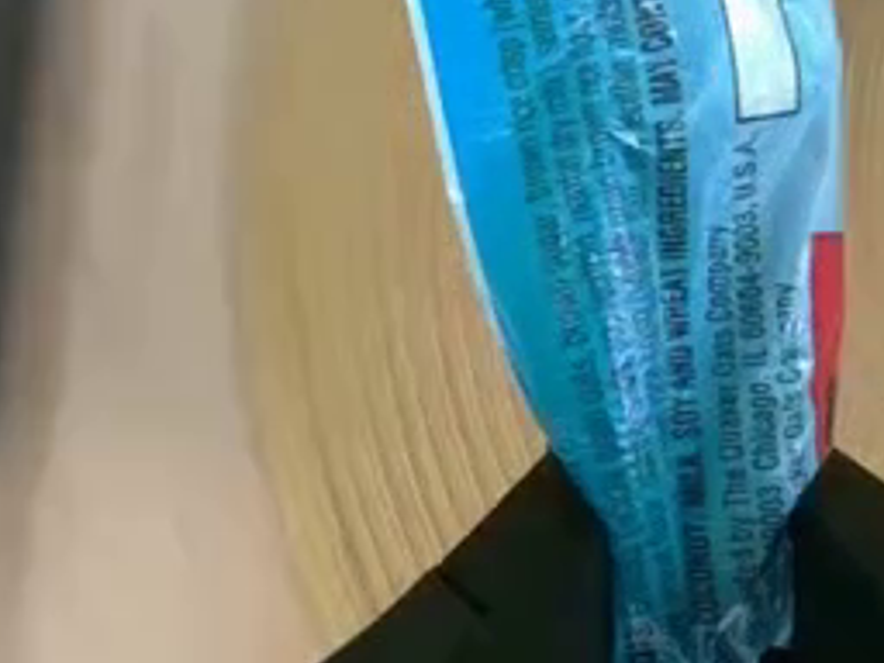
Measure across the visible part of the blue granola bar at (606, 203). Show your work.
True size ~ 2.9 cm
Endpoints: (463, 230), (840, 160)
Size in the image = sqrt((840 - 463)**2 + (230 - 160)**2) = 383 px
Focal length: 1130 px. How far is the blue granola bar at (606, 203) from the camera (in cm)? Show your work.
Depth = focal length * true size / size in the image = 1130 * 2.9 / 383 = 8.6 cm
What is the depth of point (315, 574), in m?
0.198
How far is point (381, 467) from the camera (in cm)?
19.7
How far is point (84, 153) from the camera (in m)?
0.210
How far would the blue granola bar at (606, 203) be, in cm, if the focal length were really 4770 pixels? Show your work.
Depth = focal length * true size / size in the image = 4770 * 2.9 / 383 = 36.1 cm
